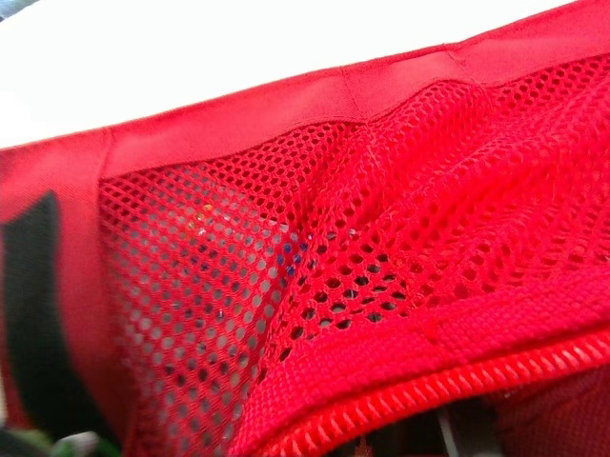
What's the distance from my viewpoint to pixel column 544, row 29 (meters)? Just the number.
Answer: 0.135
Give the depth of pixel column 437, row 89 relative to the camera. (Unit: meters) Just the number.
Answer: 0.120
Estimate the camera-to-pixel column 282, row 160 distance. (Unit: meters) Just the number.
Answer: 0.111
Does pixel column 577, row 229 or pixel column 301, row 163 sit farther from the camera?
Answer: pixel column 301, row 163
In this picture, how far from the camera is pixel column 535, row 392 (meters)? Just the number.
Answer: 0.074
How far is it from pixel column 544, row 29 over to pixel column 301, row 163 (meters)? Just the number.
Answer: 0.108
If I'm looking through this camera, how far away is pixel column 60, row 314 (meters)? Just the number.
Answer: 0.111
